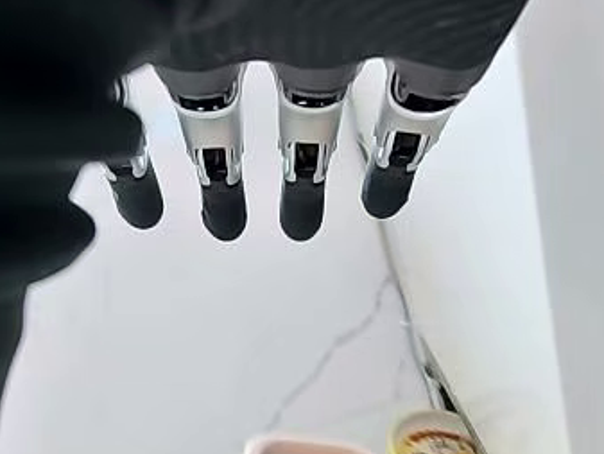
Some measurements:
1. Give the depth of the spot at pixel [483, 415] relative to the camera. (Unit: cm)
54.0
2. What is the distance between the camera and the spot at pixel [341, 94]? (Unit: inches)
5.5
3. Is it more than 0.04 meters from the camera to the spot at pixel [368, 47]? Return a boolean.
true
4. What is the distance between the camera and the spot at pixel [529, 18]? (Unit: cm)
24.4
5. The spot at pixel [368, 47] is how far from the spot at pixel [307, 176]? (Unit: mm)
79
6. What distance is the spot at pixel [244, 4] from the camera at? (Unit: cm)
7.7
